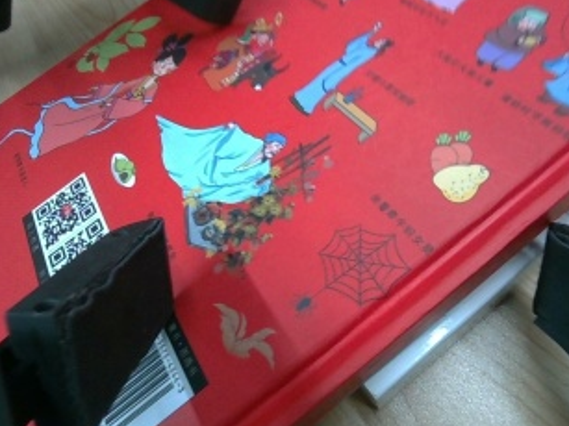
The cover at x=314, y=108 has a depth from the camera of 11 centimetres.
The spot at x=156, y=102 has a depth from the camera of 14 centimetres.
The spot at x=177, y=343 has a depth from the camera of 9 centimetres.
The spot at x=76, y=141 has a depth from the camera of 15 centimetres.
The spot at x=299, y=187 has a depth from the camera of 10 centimetres.
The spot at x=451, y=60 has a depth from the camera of 10 centimetres.
